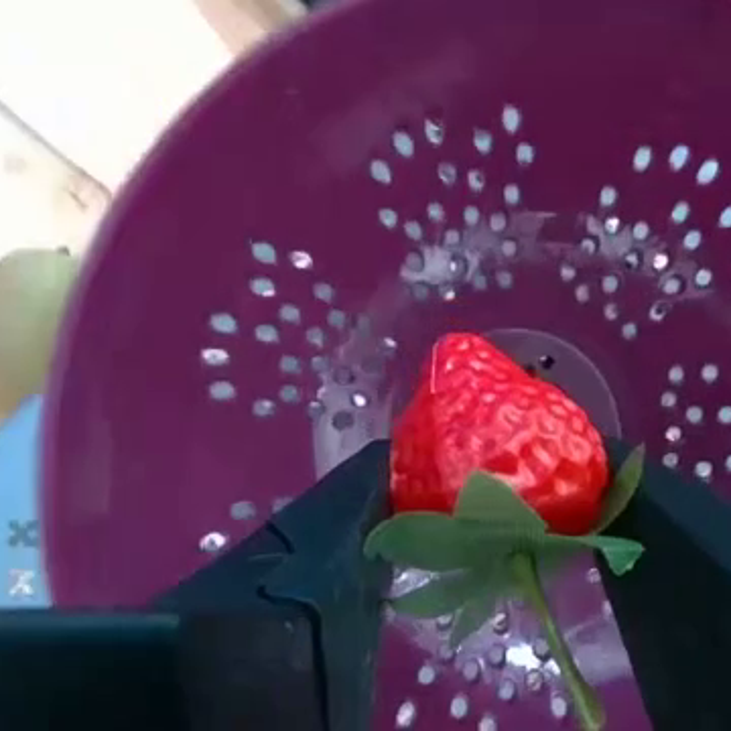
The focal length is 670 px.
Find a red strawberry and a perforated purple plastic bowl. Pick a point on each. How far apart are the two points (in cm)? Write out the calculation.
Red strawberry: at (490, 419), depth: about 8.9 cm
Perforated purple plastic bowl: at (472, 114), depth: about 12.7 cm
Gap across the image: about 5.5 cm
Depth gap = 12.7 - 8.9 = 3.8 cm
Distance = sqrt(gap across the image^2 + depth gap^2) = sqrt(5.5^2 + 3.8^2) = 6.7 cm
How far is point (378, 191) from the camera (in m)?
0.132
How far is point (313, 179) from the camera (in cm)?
12.0
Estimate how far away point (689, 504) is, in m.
0.081
